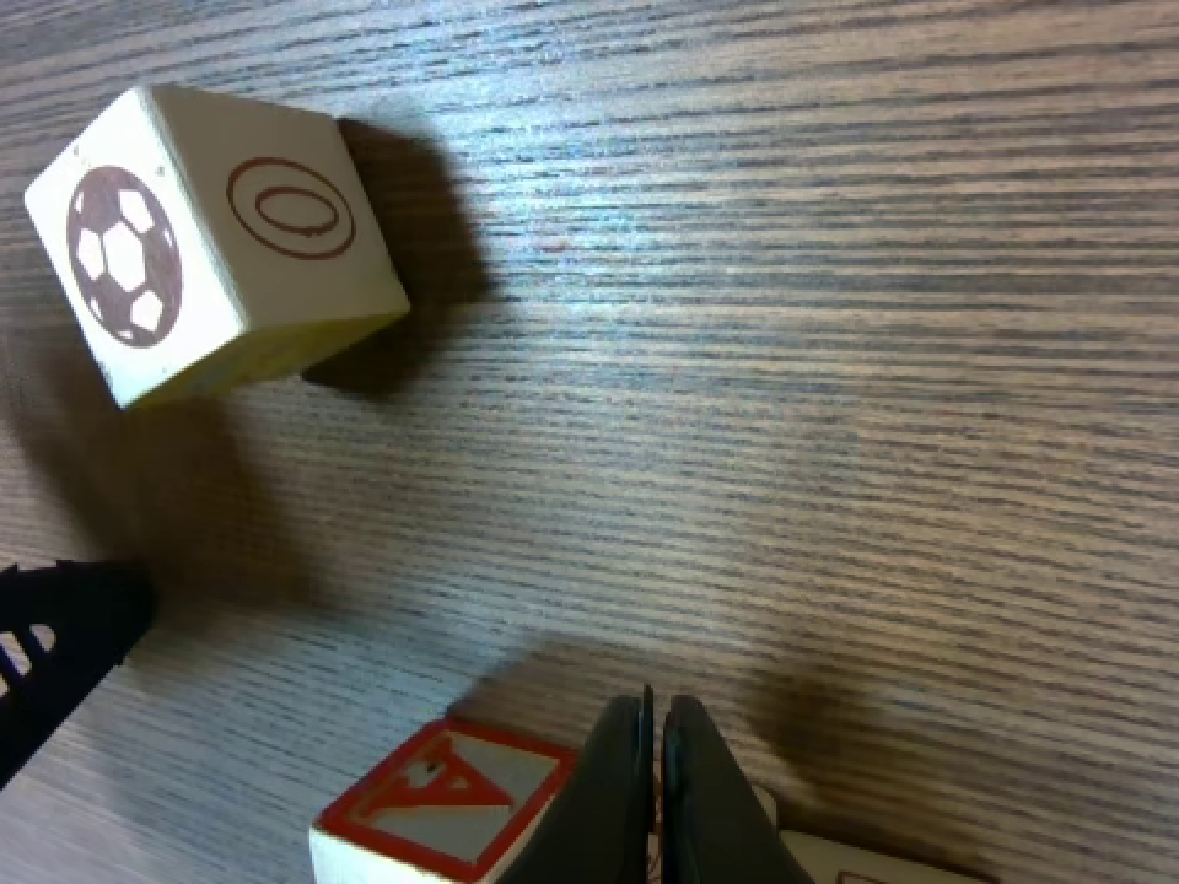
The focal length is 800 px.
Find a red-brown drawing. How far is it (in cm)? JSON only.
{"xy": [126, 266], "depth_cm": 9.7}
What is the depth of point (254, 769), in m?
0.164
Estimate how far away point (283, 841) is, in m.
0.166
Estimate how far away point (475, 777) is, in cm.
12.1
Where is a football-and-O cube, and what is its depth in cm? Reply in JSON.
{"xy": [202, 217], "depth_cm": 9.1}
